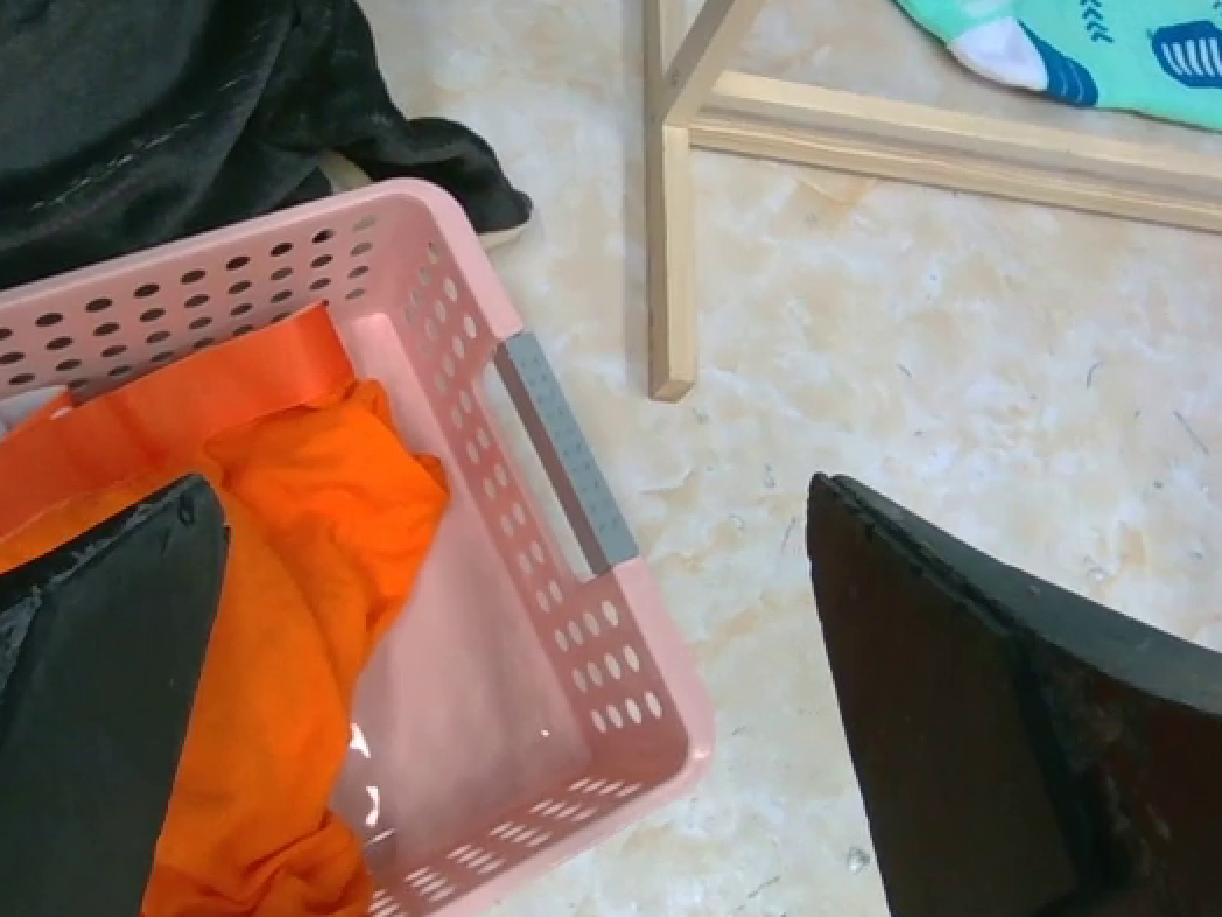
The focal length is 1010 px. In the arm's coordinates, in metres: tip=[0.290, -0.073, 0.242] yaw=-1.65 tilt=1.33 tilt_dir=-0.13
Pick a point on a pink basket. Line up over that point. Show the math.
Pink basket: pixel (535, 708)
Where the gripper would land: (378, 709)
Gap right in the picture ≈ 0.056 m
Gap up in the picture ≈ 0.003 m
Picture right, in the arm's axes = (cos(yaw), sin(yaw)) = (cos(-1.65), sin(-1.65)) = (-0.079, -0.997)
Picture up, in the arm's axes = (-sin(yaw), cos(yaw)) = (0.997, -0.079)
Move = gap right × picture right + gap up × picture up = 0.056 × (-0.079, -0.997) + 0.003 × (0.997, -0.079) = (-0.001, -0.056) m
Target = tip + move = (0.290, -0.073) + (-0.001, -0.056) = (0.289, -0.129) m
Length of the move = √((-0.001)² + (-0.056)²) = 0.056 m
Lined up to begin with (within 0.02 m)? 0.056 ≥ 0.02, so no
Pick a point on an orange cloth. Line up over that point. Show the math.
Orange cloth: pixel (334, 500)
Where the gripper would land: (378, 709)
Gap right in the picture ≈ -0.021 m
Gap up in the picture ≈ 0.066 m
Picture right, in the arm's axes = (cos(yaw), sin(yaw)) = (cos(-1.65), sin(-1.65)) = (-0.079, -0.997)
Picture up, in the arm's axes = (-sin(yaw), cos(yaw)) = (0.997, -0.079)
Move = gap right × picture right + gap up × picture up = -0.021 × (-0.079, -0.997) + 0.066 × (0.997, -0.079) = (0.067, 0.016) m
Target = tip + move = (0.290, -0.073) + (0.067, 0.016) = (0.357, -0.057) m
Length of the move = √(0.067² + 0.016²) = 0.069 m
Lined up to begin with (within 0.02 m)? 0.069 ≥ 0.02, so no
